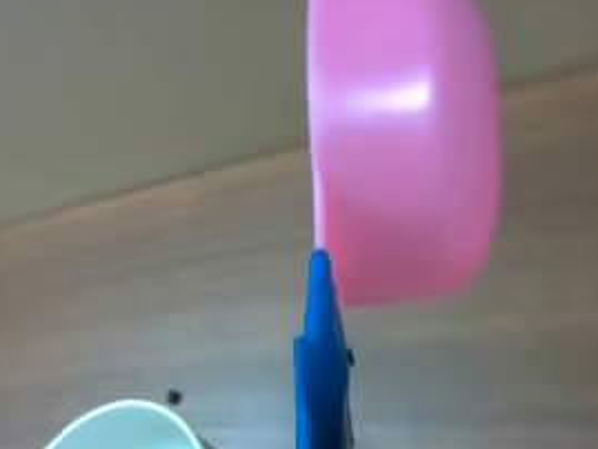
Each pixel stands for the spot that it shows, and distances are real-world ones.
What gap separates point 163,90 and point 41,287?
262mm

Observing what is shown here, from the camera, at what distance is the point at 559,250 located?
1.330 ft

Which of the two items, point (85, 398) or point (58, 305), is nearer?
point (85, 398)

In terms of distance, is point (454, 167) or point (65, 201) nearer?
point (454, 167)

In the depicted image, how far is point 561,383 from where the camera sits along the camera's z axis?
1.206ft

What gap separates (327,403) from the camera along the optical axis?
83mm

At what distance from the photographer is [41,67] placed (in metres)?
0.565

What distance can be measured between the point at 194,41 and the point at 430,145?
41.9 cm

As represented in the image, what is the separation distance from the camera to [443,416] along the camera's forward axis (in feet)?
1.303

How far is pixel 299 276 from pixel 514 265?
160 millimetres

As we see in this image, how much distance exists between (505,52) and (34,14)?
0.322 metres

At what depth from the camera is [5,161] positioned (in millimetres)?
695

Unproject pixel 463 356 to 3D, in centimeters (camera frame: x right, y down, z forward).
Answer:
(9.5, 7.6, 40.8)

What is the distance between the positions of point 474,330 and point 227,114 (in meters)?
0.269

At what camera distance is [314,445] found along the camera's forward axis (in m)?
0.080

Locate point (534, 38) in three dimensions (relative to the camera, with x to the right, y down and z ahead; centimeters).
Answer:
(14.9, -11.7, 45.0)

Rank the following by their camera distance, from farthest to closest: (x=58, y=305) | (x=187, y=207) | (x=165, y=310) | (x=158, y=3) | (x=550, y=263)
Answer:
(x=58, y=305) → (x=187, y=207) → (x=165, y=310) → (x=158, y=3) → (x=550, y=263)

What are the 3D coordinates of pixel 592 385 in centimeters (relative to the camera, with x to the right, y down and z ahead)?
(15.0, 8.2, 35.8)

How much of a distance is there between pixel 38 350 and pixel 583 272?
481mm

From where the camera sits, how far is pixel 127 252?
654 mm

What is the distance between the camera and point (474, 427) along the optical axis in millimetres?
383

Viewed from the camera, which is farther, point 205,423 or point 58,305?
point 58,305

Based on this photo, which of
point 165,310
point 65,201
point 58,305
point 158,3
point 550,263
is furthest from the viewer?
point 65,201
